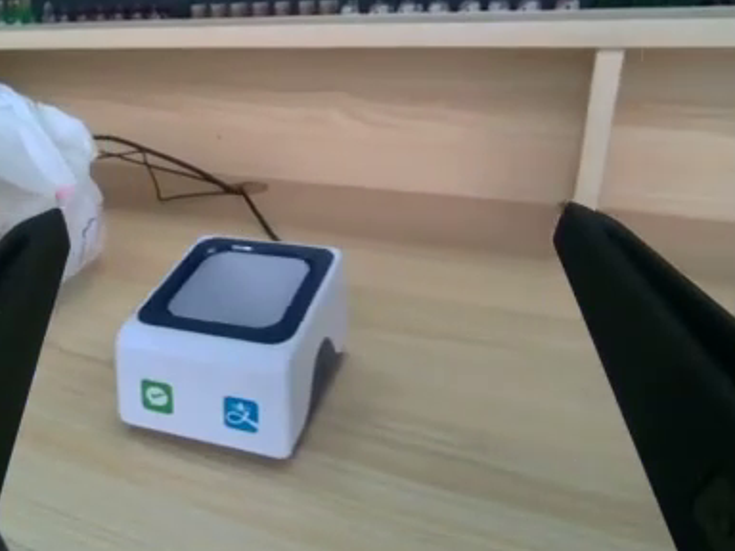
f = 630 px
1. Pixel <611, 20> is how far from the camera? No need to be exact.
18 in from the camera.
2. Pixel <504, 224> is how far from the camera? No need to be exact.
23 in from the camera.
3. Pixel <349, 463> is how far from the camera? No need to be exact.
12 in from the camera.
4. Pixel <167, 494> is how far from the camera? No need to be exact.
11 in from the camera.
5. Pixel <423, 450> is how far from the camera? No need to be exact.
13 in from the camera.
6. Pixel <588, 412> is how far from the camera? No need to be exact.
14 in from the camera.
